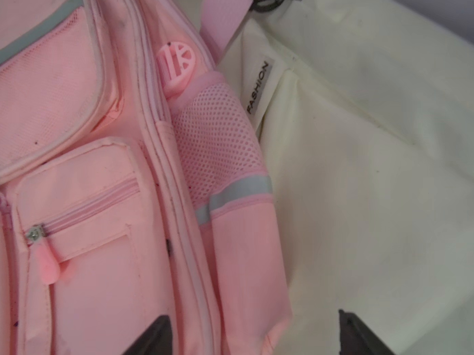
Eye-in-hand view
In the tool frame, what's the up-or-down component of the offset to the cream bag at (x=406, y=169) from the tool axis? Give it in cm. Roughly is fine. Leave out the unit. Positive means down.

-4

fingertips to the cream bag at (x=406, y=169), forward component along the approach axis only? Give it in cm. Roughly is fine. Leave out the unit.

7

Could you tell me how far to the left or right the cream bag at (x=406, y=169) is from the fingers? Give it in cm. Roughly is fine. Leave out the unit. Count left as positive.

-10

